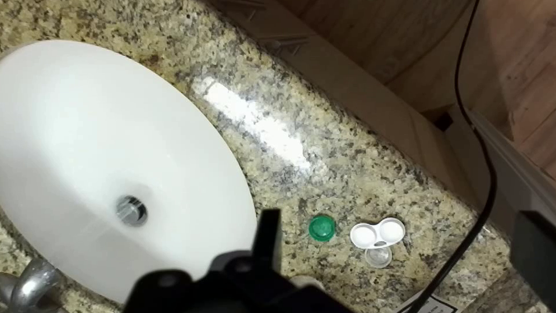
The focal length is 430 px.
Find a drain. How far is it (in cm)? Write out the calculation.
Pixel: (132, 210)
Edges: (116, 211), (146, 211)
Apparent size = 146 - 116 = 30 px
True size ≈ 3.9 cm
Distance = focal length * true size / apparent size = 430 * 3.9 / 30 = 55.9 cm
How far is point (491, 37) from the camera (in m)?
1.174
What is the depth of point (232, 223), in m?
0.534
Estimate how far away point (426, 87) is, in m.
1.250
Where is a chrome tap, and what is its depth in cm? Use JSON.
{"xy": [29, 306], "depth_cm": 56.4}
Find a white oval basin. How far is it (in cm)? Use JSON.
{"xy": [93, 114], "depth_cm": 51.9}
